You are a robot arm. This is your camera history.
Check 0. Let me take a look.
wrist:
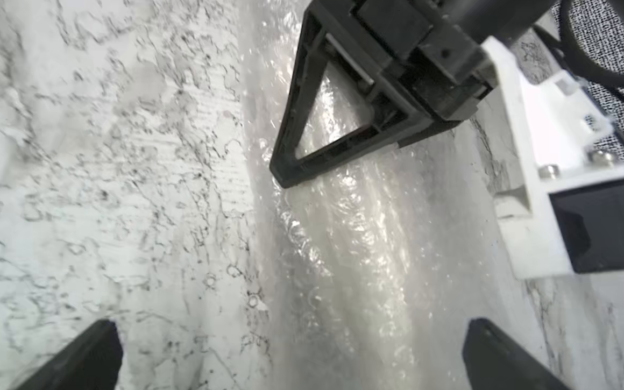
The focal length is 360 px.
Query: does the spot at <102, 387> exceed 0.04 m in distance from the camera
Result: yes
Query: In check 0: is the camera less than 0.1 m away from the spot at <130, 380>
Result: no
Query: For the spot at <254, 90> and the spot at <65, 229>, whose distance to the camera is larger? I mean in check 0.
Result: The spot at <254, 90> is deeper.
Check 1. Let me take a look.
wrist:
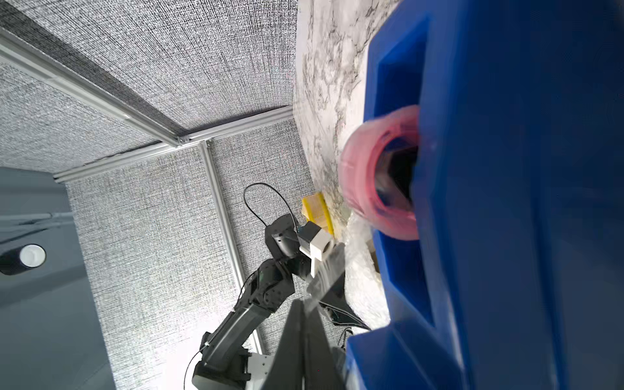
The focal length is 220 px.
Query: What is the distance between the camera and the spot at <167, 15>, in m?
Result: Close to 0.386 m.
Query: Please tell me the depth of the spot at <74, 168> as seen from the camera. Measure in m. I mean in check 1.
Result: Somewhere near 0.820 m.
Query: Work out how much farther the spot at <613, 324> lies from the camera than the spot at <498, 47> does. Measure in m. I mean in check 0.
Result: 0.262 m farther.
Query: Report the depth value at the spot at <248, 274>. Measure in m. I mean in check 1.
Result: 0.856 m.
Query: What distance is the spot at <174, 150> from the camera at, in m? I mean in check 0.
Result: Approximately 0.201 m.
